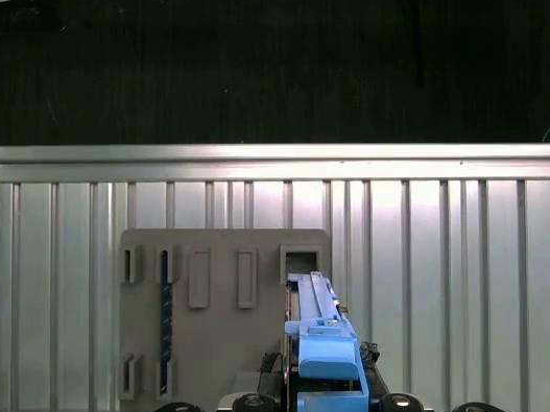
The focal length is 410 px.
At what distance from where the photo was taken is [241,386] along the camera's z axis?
0.39 m

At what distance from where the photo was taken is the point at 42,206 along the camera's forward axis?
428 millimetres

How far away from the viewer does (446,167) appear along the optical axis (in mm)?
413

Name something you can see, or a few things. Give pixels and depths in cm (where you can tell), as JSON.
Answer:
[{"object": "grey fixture plate", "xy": [219, 308], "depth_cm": 40.9}, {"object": "disk", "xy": [320, 322]}, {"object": "slatted metal table", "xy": [502, 276], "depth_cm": 40.9}]

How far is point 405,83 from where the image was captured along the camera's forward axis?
3.955ft

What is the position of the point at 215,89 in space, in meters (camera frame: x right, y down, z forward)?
(-0.176, -0.348, 1.231)

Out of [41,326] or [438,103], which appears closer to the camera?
[41,326]

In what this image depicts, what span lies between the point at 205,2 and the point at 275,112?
1.300 ft

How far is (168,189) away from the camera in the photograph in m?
0.42

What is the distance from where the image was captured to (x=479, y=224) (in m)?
0.41

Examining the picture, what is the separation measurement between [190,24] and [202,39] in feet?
0.19

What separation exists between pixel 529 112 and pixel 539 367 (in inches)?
40.67

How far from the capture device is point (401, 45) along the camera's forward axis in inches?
47.54

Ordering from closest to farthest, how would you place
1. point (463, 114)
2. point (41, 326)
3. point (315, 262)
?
point (315, 262)
point (41, 326)
point (463, 114)

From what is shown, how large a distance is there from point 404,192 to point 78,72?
116.8 cm

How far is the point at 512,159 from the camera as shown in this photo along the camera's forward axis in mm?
408

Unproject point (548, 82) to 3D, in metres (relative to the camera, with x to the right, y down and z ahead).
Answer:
(0.828, -0.372, 1.194)

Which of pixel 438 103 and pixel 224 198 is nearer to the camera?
pixel 224 198
